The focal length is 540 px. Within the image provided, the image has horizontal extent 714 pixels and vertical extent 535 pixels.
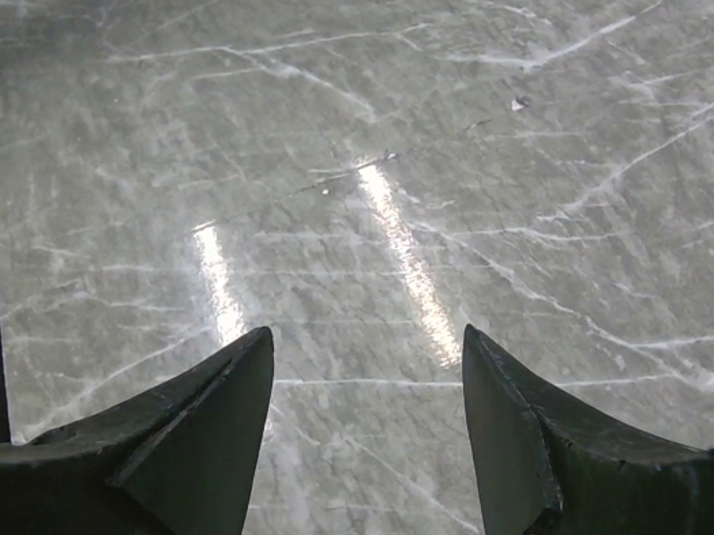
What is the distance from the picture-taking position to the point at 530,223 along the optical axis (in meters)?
0.365

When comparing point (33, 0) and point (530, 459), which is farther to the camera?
point (33, 0)

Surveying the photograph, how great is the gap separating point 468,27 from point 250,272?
266 mm

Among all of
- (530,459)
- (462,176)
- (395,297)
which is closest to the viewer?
(530,459)

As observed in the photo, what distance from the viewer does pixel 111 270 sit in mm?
400

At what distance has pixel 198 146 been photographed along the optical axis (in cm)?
43.0

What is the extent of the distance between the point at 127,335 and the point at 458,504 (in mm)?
247

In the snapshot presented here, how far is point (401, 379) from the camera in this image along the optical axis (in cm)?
33.9

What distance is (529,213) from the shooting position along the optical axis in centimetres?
36.8

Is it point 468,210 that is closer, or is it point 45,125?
point 468,210

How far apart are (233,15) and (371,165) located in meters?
0.204

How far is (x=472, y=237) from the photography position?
367mm

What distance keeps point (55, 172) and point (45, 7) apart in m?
0.191

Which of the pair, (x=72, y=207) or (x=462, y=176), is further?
(x=72, y=207)

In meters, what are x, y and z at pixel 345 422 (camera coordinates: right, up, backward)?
(-0.007, -0.097, -0.334)

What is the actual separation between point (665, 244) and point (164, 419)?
353 millimetres

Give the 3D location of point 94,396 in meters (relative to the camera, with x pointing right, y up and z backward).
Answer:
(-0.176, -0.087, -0.365)

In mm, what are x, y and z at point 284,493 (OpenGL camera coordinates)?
(-44, -137, -324)

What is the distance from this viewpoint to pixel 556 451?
0.220 ft

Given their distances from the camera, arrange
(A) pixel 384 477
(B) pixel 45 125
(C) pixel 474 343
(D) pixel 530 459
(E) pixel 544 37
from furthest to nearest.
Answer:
1. (B) pixel 45 125
2. (E) pixel 544 37
3. (A) pixel 384 477
4. (C) pixel 474 343
5. (D) pixel 530 459

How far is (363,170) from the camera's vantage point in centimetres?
40.0

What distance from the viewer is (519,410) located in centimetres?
8.7

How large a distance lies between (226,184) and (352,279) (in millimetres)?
127
